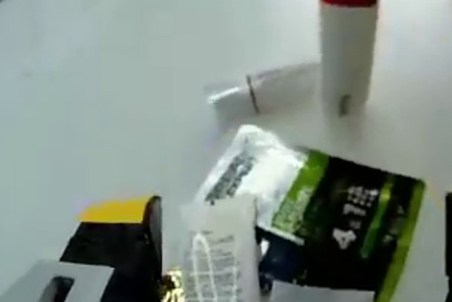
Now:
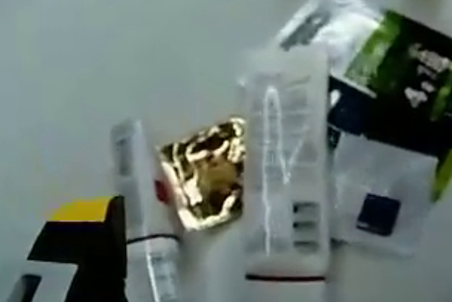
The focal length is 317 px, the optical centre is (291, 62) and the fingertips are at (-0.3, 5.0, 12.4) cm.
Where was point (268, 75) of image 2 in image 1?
[196, 231]
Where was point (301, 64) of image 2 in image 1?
[226, 220]
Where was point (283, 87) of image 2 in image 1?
[211, 244]
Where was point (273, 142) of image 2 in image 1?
[208, 299]
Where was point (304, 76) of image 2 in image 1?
[229, 235]
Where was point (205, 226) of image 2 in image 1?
out of view
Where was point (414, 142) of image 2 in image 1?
[346, 281]
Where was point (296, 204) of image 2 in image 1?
out of view
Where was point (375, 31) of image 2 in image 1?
[299, 175]
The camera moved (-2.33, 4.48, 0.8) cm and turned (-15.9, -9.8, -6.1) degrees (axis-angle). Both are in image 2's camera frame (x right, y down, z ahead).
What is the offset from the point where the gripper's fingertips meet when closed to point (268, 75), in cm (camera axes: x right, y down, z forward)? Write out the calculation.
Match in image 1: (196, 231)
Lens distortion: too large to triangulate
Depth by eye ≈ 20.9 cm
Right of the camera = (x - centre x) · depth / focal length = (268 - 291) · 20.9 / 317 = -1.5 cm
Down from the camera = (y - centre y) · depth / focal length = (75 - 62) · 20.9 / 317 = 0.9 cm
From the fingertips = (right, down, depth) - fingertips = (-1.5, 0.9, 20.9) - (-0.3, 5.0, 12.4) = (-1.2, -4.1, 8.5) cm
Between the fingers? no
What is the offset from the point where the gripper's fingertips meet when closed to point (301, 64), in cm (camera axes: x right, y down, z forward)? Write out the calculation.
Match in image 1: (226, 220)
Lens distortion: too large to triangulate
Depth by eye ≈ 21.3 cm
Right of the camera = (x - centre x) · depth / focal length = (301 - 291) · 21.3 / 317 = 0.7 cm
Down from the camera = (y - centre y) · depth / focal length = (64 - 62) · 21.3 / 317 = 0.1 cm
From the fingertips = (right, down, depth) - fingertips = (0.7, 0.1, 21.3) - (-0.3, 5.0, 12.4) = (1.0, -4.9, 8.9) cm
Between the fingers? no
